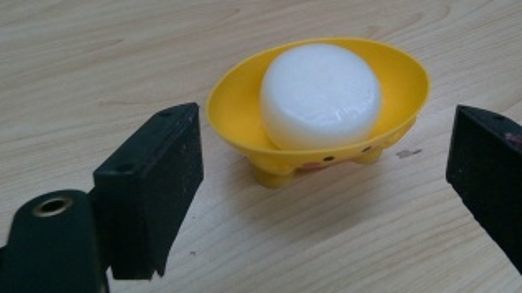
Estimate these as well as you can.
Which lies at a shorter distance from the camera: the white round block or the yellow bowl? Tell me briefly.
The white round block, it seems.
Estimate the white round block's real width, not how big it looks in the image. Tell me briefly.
Somewhere near 6.3 centimetres.
